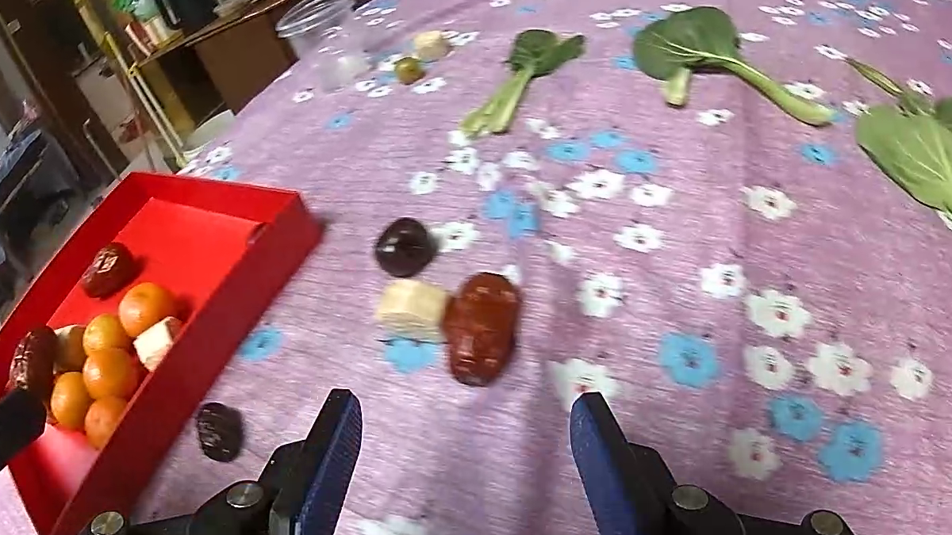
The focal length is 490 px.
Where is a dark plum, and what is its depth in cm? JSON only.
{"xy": [404, 247], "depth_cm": 22.5}
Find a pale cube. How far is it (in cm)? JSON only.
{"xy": [433, 47], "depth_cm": 40.3}
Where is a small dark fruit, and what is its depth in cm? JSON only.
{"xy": [219, 431], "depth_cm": 18.5}
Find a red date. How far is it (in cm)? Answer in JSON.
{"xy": [483, 326], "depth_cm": 17.7}
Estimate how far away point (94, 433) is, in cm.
18.5
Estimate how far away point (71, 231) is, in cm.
261.4
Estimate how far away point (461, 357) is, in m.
0.17
